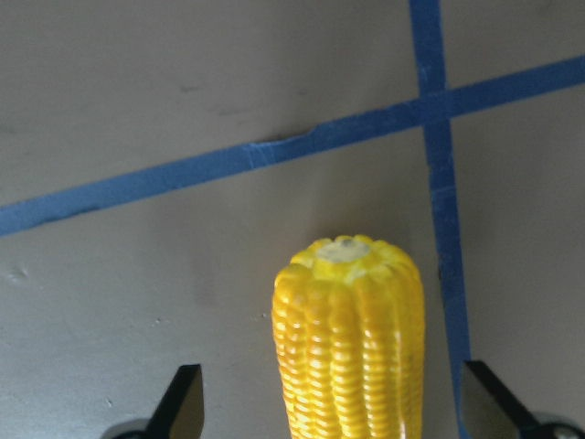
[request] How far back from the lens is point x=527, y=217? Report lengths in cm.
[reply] around 16.7cm
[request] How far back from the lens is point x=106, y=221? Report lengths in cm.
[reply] around 14.8cm
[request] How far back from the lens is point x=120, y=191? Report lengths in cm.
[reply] around 14.5cm
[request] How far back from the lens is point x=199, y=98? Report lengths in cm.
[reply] around 13.7cm
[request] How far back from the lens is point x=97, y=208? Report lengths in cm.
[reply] around 14.6cm
